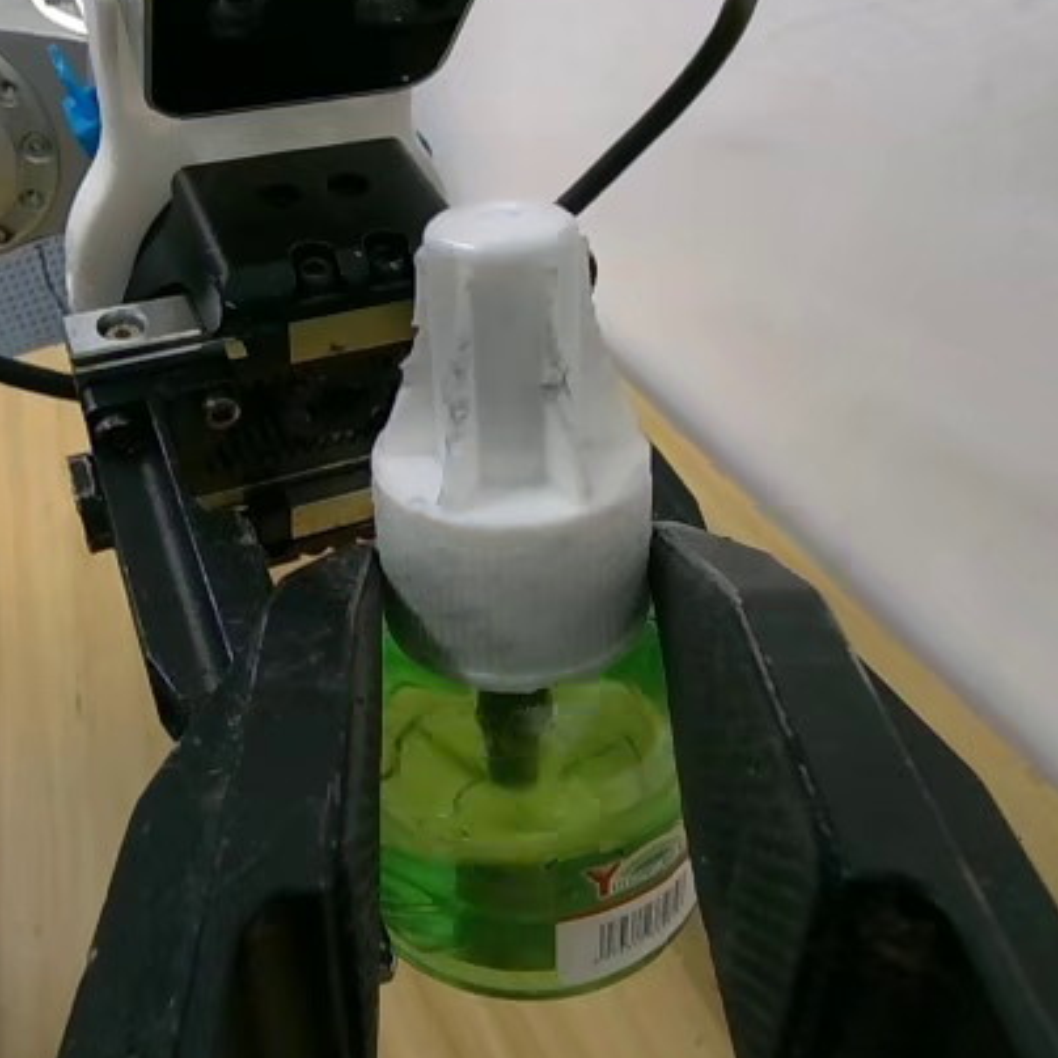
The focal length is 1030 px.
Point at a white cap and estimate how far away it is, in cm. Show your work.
Position in the image: (511, 451)
Edges: (493, 206), (526, 690)
Size in pixels = sqrt((526 - 493)^2 + (690 - 206)^2) = 485 px
Real size ≈ 4.4 cm
Distance from the camera = focal length * real size / size in pixels = 1030 * 4.4 / 485 = 9.3 cm
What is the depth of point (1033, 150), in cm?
27.4
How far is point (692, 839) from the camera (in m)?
0.084
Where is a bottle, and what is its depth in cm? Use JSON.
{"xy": [532, 844], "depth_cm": 10.1}
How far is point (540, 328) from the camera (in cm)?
8.6
